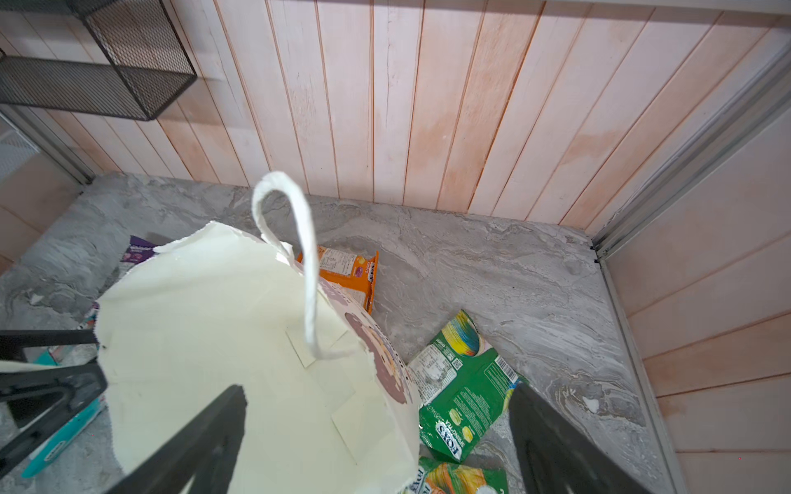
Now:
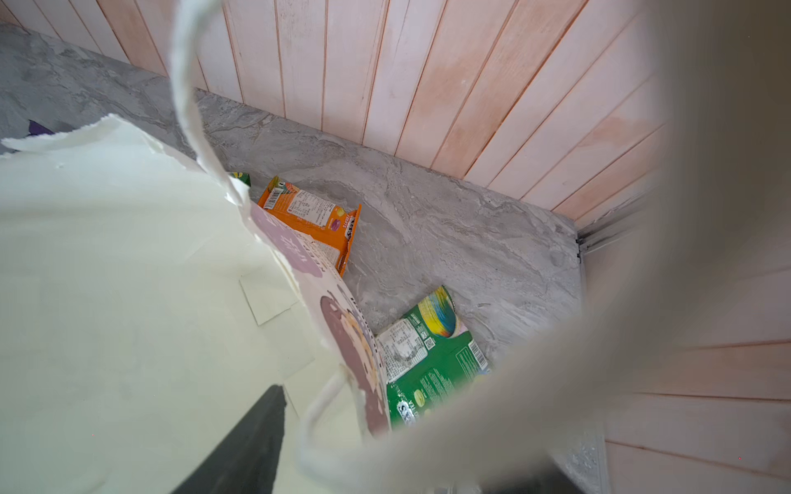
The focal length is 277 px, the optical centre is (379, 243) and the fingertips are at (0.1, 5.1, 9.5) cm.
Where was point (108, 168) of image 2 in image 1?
[204, 254]
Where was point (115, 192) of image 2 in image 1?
[209, 267]
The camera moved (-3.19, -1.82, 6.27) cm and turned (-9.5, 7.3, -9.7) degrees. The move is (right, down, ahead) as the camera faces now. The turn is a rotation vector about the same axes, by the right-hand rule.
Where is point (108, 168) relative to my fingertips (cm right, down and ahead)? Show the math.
Match in image 1: (204, 254)
Lens distortion: small
With the camera's turn undone = (204, 254) rotated by (9.5, -7.3, 9.7) degrees = (151, 170)
Disparity in x = 151 - 108 = 43 px
Pixels from centre = 151 - 379 = -228 px
Depth = (focal length * move right - pixels from centre * move ahead) / disparity = (277 * (-3.19) - (-228) * 6.27) / 43 = (-883.63 - (-1429.56)) / 43 = 545.93 / 43 = 12.7 cm
Right of the camera ≈ -12.5 cm
Down from the camera ≈ -3.2 cm
From the fingertips = (right, down, depth) - fingertips = (-12.5, -3.2, 12.7) - (0.1, 5.1, 9.5) = (-12.6, -8.3, 3.2) cm
Is that point where the fingertips would close? no
